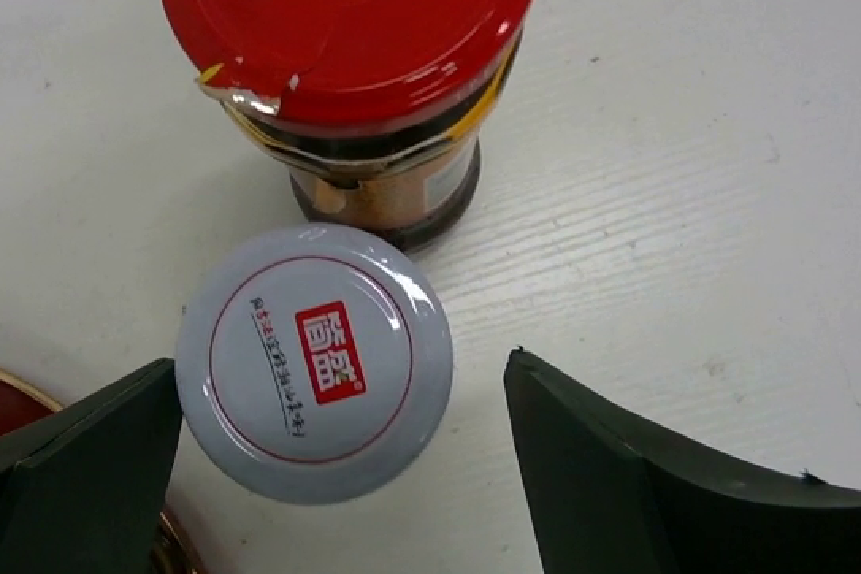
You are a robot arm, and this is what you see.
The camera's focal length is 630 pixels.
What does the white-lidded jar at [313, 365] measure across? Round it. Spell it out.
=> six centimetres
What's the distance to the red-capped jar at [348, 15] from the camera position? Round it. Spell it out.
=> ten centimetres
